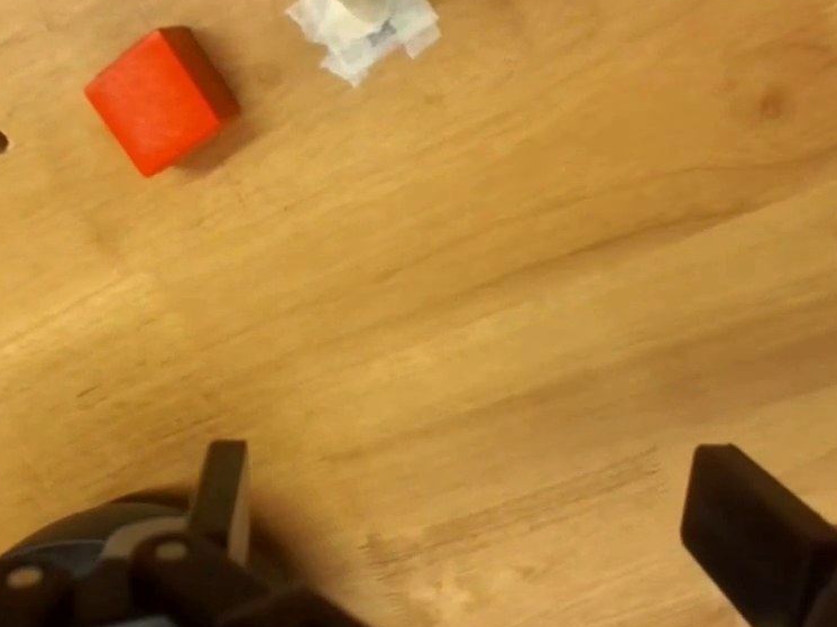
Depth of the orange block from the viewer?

The distance from the camera to the orange block is 28.3 cm.

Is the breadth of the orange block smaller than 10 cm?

yes

